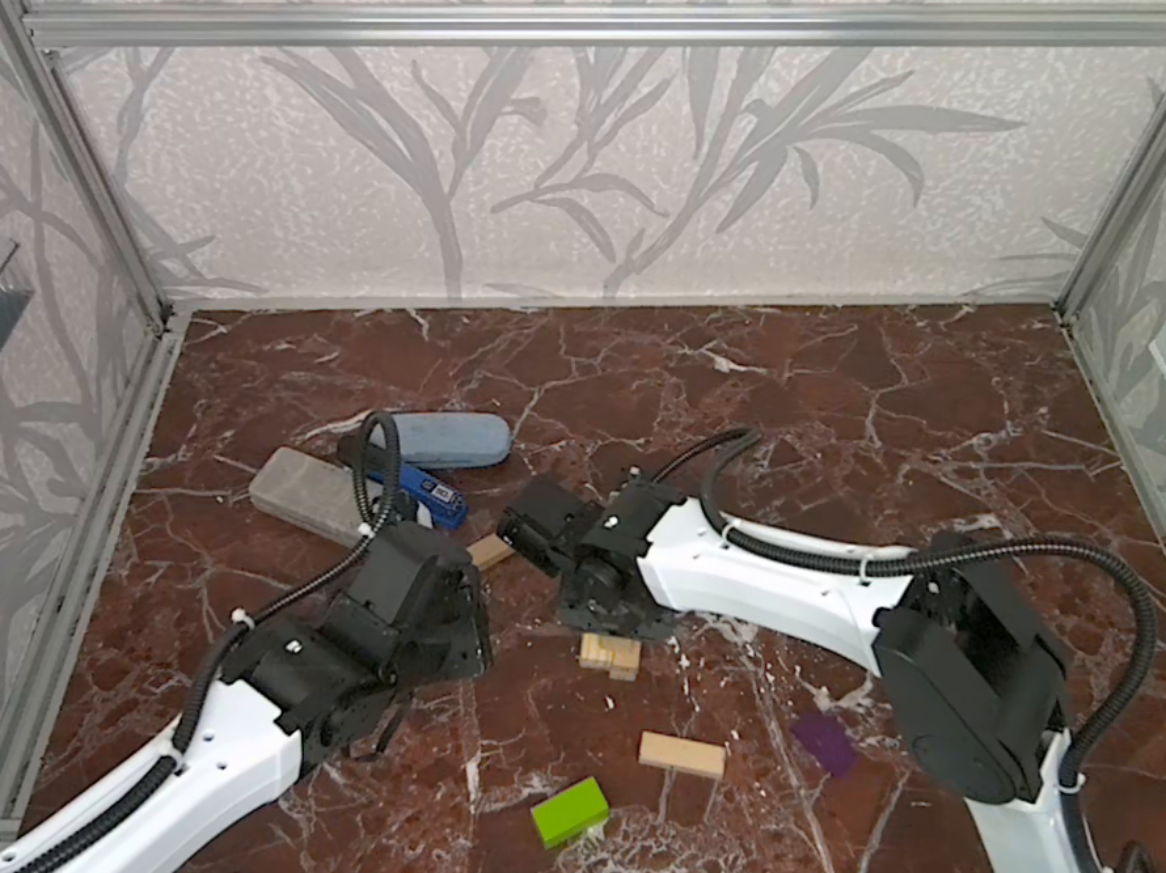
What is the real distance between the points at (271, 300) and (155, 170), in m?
0.224
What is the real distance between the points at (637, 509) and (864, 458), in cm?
50.4
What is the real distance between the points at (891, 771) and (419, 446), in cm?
56.8
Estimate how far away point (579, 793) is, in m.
0.834
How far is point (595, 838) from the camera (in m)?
0.831
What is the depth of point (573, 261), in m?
1.238
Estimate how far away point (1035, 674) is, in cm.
54.3
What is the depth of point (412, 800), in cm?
85.2
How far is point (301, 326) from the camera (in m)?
1.228
